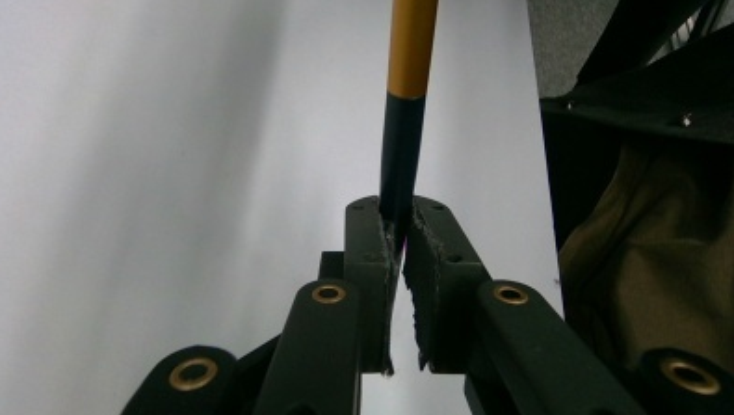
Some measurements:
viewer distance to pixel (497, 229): 19.0 centimetres
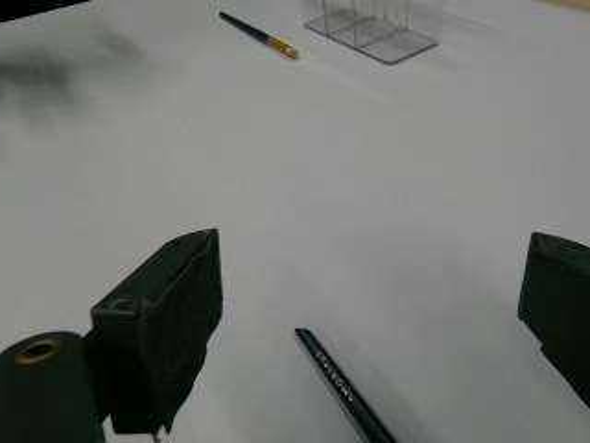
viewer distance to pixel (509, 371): 13.9 centimetres
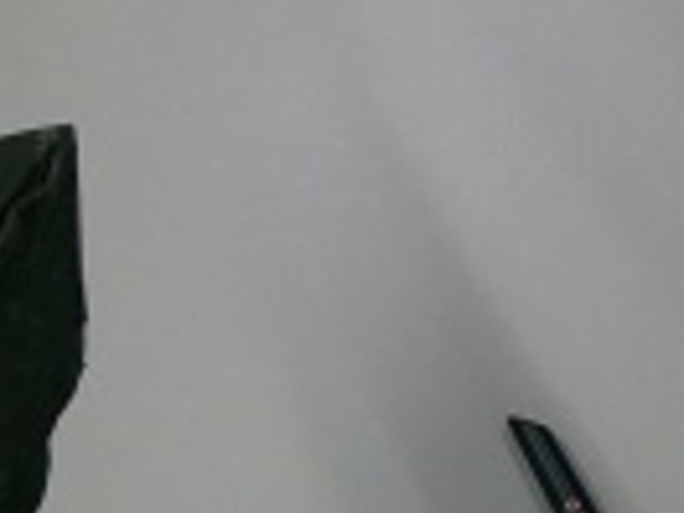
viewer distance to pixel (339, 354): 18.3 centimetres
